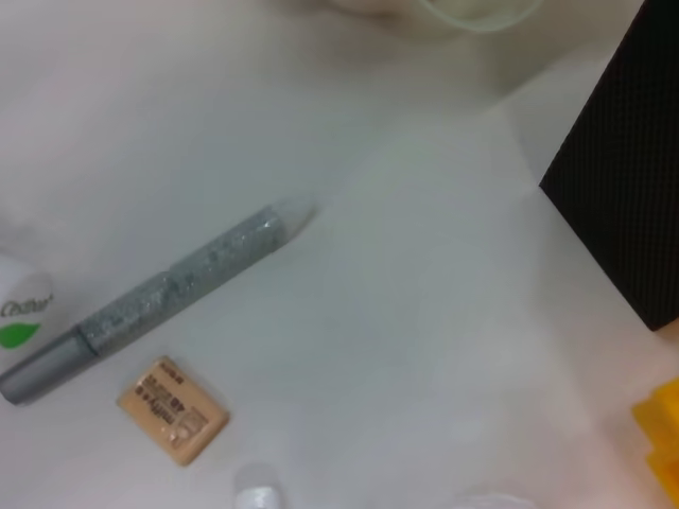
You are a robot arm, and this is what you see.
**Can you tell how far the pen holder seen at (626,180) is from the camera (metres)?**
The distance from the camera to the pen holder seen at (626,180) is 0.209 m.

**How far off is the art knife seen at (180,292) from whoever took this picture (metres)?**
In this image, the depth of the art knife seen at (180,292) is roughly 0.235 m.

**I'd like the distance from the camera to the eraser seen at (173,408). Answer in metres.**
In this image, the depth of the eraser seen at (173,408) is roughly 0.218 m.

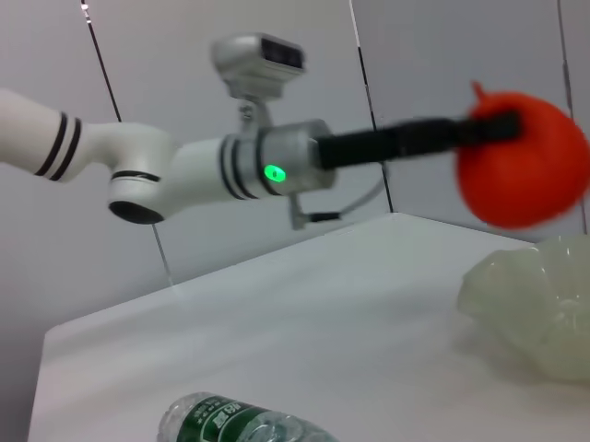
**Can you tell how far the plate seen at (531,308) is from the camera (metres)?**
The distance from the camera to the plate seen at (531,308) is 0.483 m.

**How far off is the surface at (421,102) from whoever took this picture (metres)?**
In this image, the depth of the surface at (421,102) is roughly 0.823 m.

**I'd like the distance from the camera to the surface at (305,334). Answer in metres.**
In this image, the depth of the surface at (305,334) is roughly 0.595 m.

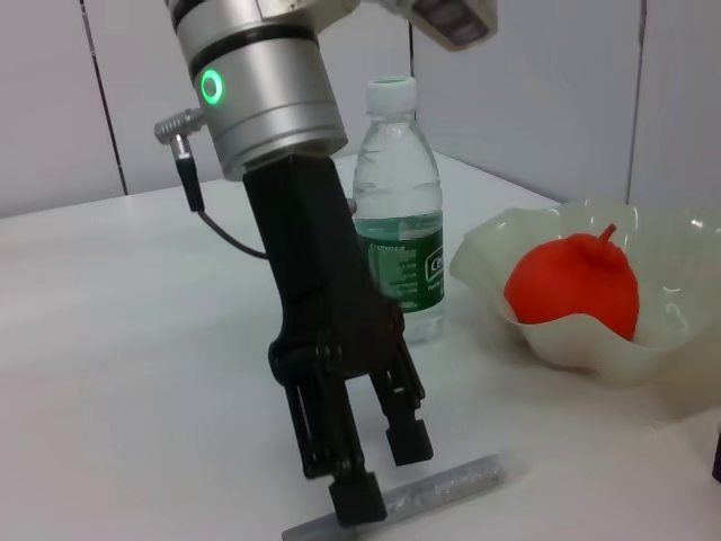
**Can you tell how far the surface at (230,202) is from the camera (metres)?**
The distance from the camera to the surface at (230,202) is 0.802 m.

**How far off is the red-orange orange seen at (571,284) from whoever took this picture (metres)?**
In this image, the depth of the red-orange orange seen at (571,284) is roughly 0.424 m.

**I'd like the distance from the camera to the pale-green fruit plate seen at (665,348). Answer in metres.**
In this image, the depth of the pale-green fruit plate seen at (665,348) is roughly 0.357 m.

